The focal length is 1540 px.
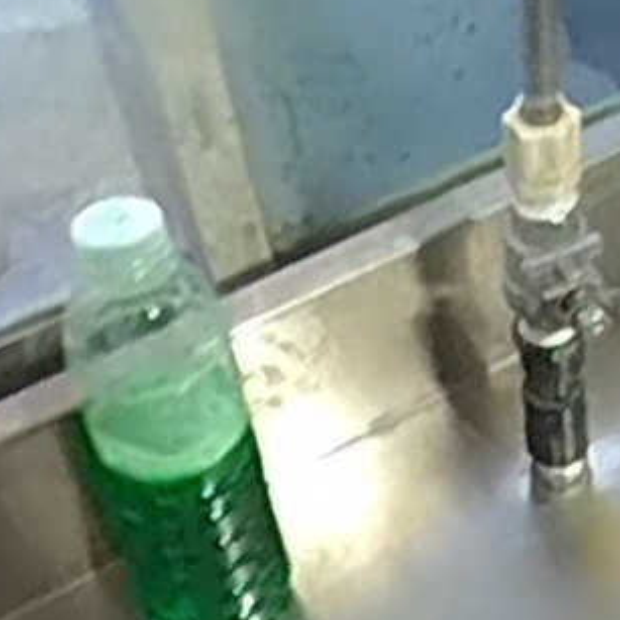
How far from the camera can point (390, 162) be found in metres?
0.745

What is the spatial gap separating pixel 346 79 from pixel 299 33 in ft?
0.111

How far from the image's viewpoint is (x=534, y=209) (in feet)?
1.823

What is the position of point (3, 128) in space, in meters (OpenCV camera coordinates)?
(-0.131, -0.079, 0.684)

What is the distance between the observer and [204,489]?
23.73 inches

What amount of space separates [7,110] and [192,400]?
0.585 feet

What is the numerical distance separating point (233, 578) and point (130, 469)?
0.081 meters

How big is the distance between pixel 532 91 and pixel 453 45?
20.1 cm

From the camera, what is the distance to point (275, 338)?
2.148 ft

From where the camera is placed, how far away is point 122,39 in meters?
0.680

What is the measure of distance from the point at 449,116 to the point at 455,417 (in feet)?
0.481

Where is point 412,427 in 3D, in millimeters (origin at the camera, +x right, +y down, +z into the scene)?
(48, 54, 713)

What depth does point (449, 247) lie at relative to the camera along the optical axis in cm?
66.8

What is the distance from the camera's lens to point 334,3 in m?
0.686

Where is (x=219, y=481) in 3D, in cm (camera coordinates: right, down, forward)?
(-3.4, 6.6, 60.7)

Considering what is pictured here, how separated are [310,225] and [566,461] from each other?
0.591ft

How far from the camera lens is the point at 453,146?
0.750 m

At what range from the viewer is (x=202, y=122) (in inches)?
26.47
